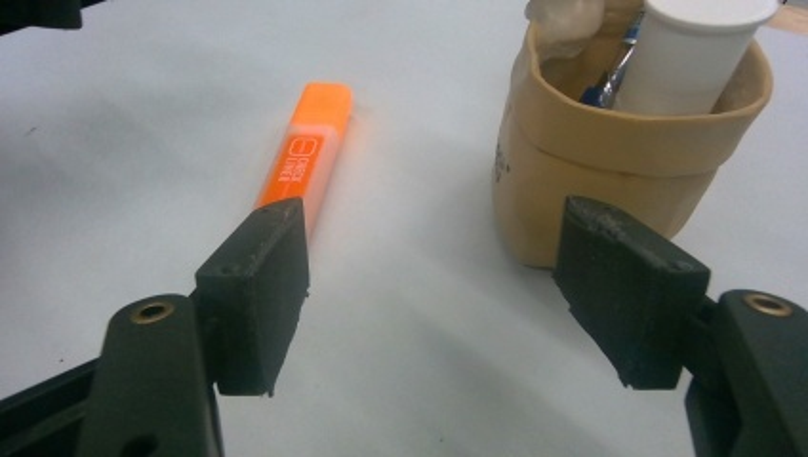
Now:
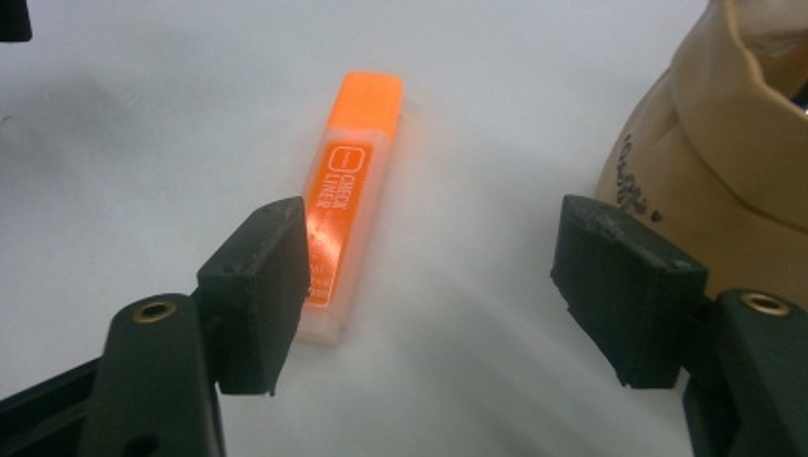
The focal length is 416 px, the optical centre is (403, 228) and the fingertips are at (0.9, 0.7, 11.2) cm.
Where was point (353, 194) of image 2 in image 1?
[306, 172]
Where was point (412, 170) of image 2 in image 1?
[358, 157]
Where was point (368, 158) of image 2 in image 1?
[320, 146]
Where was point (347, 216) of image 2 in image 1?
[301, 187]
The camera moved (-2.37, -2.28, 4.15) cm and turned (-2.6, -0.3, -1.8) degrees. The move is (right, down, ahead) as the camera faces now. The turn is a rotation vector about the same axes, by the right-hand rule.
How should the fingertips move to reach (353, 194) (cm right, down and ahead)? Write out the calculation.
Same point in image 1: (306, 172)
Lens distortion: small
Without the rotation = (306, 172) rotated by (2.6, 0.3, 1.8) degrees = (310, 150)
Parallax in y = 150 − 194 = -44 px
Pixels from centre = 150 − 228 = -78 px
Depth = (focal length × move down − pixels from centre × move ahead) ÷ parallax = (416 × (-2.28) − (-78) × 4.15) ÷ (-44) = (-948.48 − (-323.7)) ÷ (-44) = -624.78 ÷ (-44) = 14.2 cm
Right of the camera = (x − centre x) × depth ÷ focal length = (353 − 403) × 14.2 ÷ 416 = -1.7 cm
Down from the camera = (y − centre y) × depth ÷ focal length = (194 − 228) × 14.2 ÷ 416 = -1.2 cm
Offset = (right, down, depth) − fingertips = (-1.7, -1.2, 14.2) − (0.9, 0.7, 11.2) = (-2.6, -1.9, 3.0) cm
Is that point where the fingertips would close? no
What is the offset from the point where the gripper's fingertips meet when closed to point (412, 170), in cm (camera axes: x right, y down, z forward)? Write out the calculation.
Same point in image 1: (358, 157)
Lens distortion: small
Without the rotation = (358, 157) rotated by (2.6, 0.3, 1.8) degrees = (362, 136)
Parallax in x = 362 − 412 = -50 px
Pixels from centre = 362 − 403 = -41 px
Depth = (focal length × move right − pixels from centre × move ahead) ÷ parallax = (416 × (-2.37) − (-41) × 4.15) ÷ (-50) = (-985.92 − (-170.15)) ÷ (-50) = -815.77 ÷ (-50) = 16.3 cm
Right of the camera = (x − centre x) × depth ÷ focal length = (412 − 403) × 16.3 ÷ 416 = 0.4 cm
Down from the camera = (y − centre y) × depth ÷ focal length = (170 − 228) × 16.3 ÷ 416 = -2.3 cm
Offset = (right, down, depth) − fingertips = (0.4, -2.3, 16.3) − (0.9, 0.7, 11.2) = (-0.5, -3.0, 5.1) cm
Is that point where the fingertips would close? no
